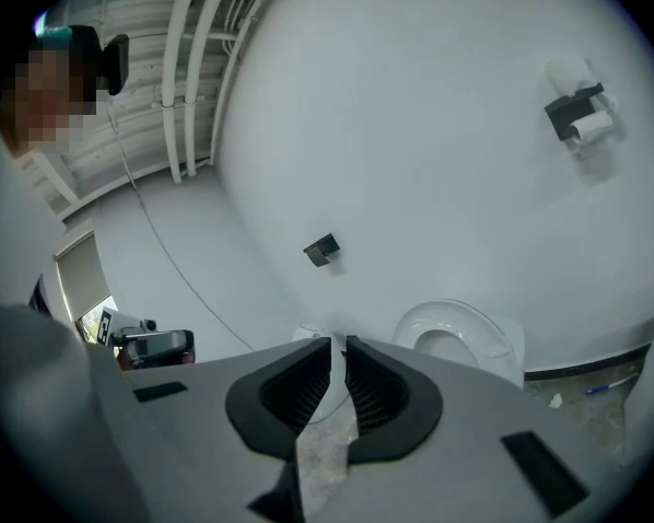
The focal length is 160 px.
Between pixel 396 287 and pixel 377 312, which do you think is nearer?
pixel 396 287

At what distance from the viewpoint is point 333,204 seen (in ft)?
2.479

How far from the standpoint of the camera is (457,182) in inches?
15.05

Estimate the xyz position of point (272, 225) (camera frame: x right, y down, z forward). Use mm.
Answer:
(-422, -274, 1237)

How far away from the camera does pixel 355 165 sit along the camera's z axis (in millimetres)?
583

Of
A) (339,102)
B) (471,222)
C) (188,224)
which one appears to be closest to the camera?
(471,222)

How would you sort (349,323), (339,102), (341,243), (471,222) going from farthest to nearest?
(349,323), (341,243), (339,102), (471,222)

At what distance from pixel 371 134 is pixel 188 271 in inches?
69.35

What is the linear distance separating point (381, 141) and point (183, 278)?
71.16 inches

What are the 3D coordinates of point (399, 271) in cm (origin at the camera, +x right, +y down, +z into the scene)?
(31.6, 4.7, 68.0)

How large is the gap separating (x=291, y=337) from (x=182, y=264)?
1315mm

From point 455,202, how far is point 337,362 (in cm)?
114.0

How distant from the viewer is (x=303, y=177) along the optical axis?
2.620 feet

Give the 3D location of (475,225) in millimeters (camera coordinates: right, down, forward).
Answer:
(462, -109, 400)

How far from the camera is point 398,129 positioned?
1.373 feet

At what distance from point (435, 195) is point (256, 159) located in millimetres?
1125

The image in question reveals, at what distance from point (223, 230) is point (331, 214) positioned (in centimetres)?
135.5

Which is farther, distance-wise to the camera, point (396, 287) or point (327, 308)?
point (327, 308)

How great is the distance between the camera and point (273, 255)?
1.476 metres

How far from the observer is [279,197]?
101.4 centimetres

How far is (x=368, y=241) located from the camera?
72.2 cm

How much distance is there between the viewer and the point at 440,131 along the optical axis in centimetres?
34.4

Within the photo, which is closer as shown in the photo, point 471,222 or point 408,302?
point 471,222
